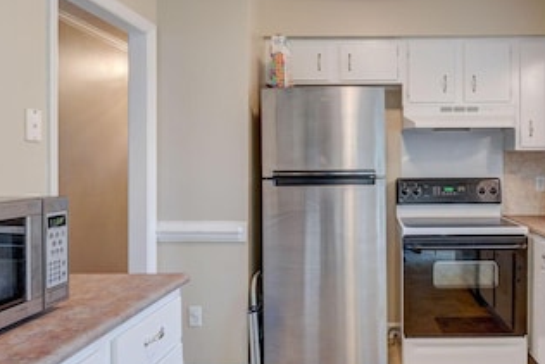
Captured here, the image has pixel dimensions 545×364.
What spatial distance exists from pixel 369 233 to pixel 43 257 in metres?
1.68

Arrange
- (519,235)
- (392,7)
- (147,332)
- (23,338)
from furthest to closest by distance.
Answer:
(392,7) > (519,235) > (147,332) > (23,338)

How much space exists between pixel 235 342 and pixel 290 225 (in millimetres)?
778

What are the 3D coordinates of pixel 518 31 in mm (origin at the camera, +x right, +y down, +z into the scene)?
(1645, -1012, 2663)

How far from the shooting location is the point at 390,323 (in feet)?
10.4

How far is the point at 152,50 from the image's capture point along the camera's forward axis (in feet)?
9.13

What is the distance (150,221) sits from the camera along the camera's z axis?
111 inches

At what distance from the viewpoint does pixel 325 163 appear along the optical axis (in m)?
2.57

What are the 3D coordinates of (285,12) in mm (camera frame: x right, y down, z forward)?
(116, -1125, 2986)

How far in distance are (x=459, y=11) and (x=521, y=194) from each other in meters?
1.37

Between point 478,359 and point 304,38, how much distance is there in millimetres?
2337

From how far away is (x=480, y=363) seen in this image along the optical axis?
2484 millimetres

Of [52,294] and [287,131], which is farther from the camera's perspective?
[287,131]

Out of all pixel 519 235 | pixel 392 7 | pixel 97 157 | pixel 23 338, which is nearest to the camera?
pixel 23 338

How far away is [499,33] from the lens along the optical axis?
2694mm

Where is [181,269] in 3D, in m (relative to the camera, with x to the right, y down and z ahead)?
(-0.49, 0.52, 2.85)

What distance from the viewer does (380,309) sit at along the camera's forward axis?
2549 mm

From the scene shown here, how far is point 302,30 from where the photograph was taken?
117 inches

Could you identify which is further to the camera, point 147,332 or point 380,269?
point 380,269

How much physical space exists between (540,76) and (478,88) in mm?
438

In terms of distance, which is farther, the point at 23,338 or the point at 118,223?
the point at 118,223

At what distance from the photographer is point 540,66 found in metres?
2.67

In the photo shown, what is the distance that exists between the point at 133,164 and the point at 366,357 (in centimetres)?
175
